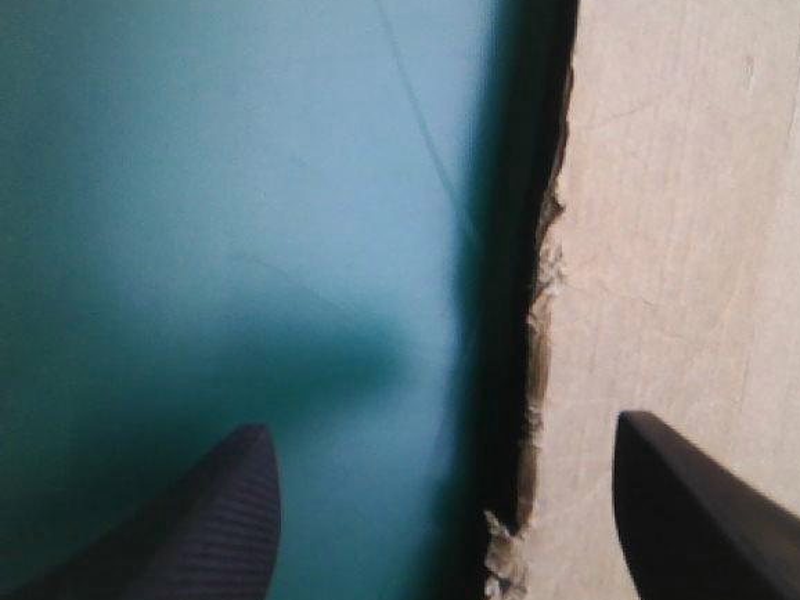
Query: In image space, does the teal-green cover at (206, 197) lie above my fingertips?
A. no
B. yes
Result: B
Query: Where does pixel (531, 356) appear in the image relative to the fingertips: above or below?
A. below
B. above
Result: B
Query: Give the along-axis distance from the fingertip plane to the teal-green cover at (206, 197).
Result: 2.4 cm
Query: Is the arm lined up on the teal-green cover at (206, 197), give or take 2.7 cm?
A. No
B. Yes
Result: A
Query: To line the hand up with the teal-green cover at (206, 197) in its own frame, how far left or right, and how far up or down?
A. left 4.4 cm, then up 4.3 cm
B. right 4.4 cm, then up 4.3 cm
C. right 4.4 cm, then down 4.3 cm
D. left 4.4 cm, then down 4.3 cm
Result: A
